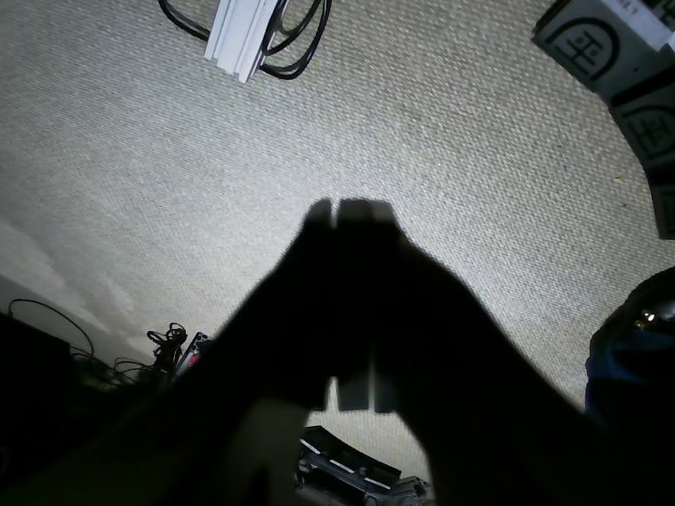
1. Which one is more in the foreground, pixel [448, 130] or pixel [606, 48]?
Pixel [606, 48].
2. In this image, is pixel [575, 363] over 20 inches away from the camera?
Yes.
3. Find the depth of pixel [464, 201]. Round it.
About 28 inches.
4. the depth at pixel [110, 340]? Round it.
About 62 inches.
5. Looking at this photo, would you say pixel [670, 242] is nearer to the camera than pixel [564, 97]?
No.
